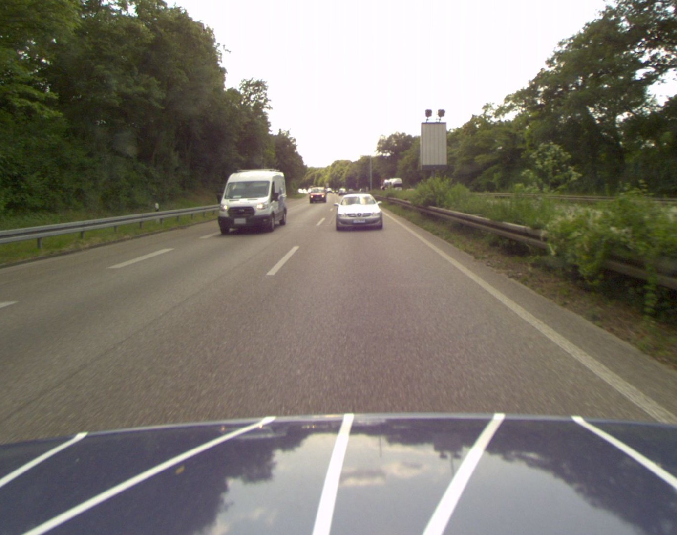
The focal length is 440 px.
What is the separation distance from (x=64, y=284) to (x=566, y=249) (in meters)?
9.04

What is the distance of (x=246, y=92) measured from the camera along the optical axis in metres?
46.3

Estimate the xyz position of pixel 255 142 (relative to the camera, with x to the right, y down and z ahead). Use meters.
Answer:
(-9.12, -13.67, 47.34)

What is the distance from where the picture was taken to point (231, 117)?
3619 cm

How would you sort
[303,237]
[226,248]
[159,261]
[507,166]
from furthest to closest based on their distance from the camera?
[507,166] → [303,237] → [226,248] → [159,261]

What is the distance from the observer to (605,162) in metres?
35.0

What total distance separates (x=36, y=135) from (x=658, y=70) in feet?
105

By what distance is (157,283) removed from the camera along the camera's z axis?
8.69 meters

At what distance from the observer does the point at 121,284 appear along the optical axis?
29.0ft

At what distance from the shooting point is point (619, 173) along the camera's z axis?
33.1 meters

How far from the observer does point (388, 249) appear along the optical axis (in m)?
11.5

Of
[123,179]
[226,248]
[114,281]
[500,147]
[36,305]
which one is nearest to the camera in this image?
[36,305]

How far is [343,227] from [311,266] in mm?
6429

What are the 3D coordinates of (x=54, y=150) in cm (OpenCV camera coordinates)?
(-1276, -531, 1973)

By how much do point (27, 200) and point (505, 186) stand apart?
170 feet

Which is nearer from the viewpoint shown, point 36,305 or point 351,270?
point 36,305

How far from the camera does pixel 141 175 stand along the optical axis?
86.0 ft

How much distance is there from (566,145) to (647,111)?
38.0 feet

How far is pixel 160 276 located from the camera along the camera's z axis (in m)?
9.50

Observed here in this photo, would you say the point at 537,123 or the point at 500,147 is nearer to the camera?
the point at 537,123

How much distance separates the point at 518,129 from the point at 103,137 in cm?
5074

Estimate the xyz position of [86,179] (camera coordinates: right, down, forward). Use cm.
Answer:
(-1164, -412, 2044)

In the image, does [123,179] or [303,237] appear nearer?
[303,237]
